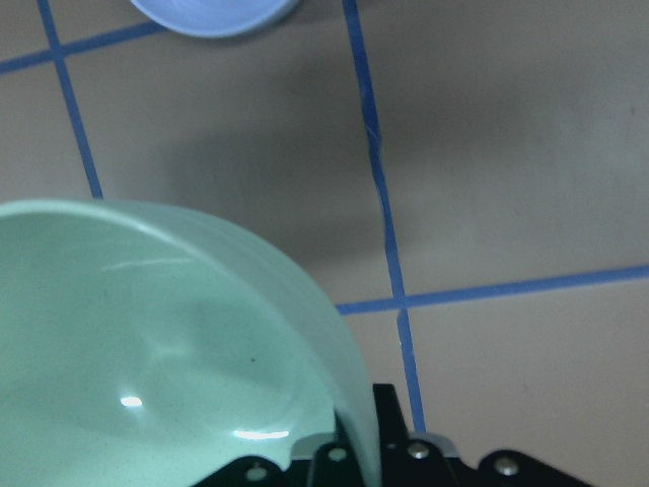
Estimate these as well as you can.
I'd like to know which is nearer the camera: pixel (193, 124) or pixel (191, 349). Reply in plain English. It's pixel (191, 349).
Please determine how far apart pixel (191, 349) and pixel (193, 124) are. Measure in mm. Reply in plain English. My estimate is 239mm.
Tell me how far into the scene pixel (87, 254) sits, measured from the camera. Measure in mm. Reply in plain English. Close to 164mm.
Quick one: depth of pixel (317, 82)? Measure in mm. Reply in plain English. 357mm, roughly.
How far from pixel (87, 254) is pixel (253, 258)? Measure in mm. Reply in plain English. roughly 64mm
